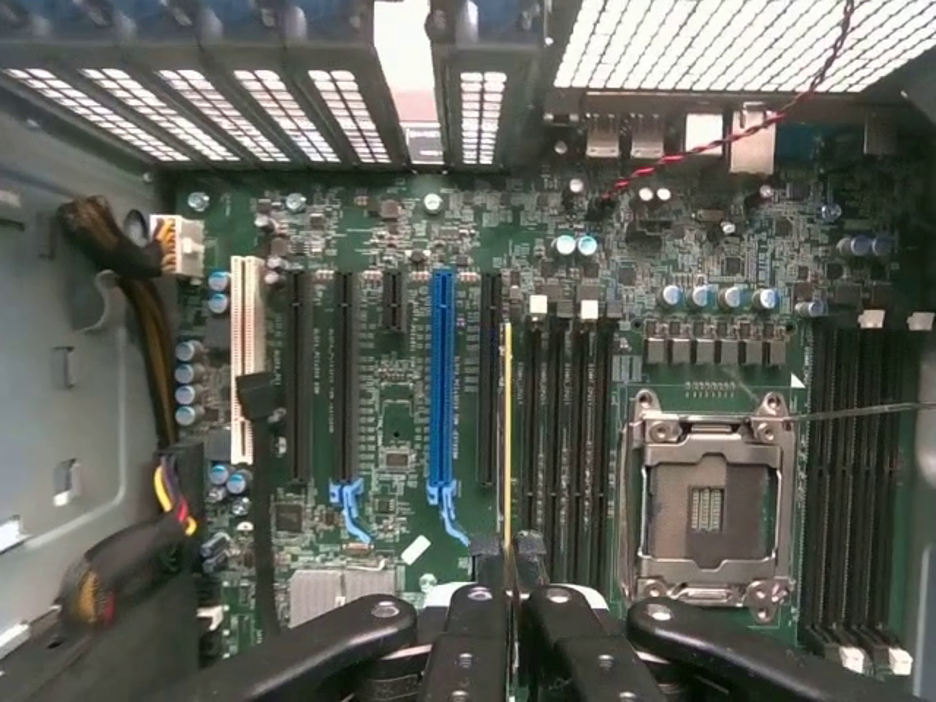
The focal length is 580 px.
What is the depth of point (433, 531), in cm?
25.4
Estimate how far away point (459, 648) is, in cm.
9.0
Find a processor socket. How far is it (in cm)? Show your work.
Position in the image: (710, 505)
Endpoints: (622, 503), (791, 508)
Size in the image = sqrt((791 - 622)**2 + (508 - 503)**2) = 169 px
True size ~ 7.5 cm
Distance = focal length * true size / size in the image = 580 * 7.5 / 169 = 25.7 cm
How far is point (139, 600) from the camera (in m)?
0.200
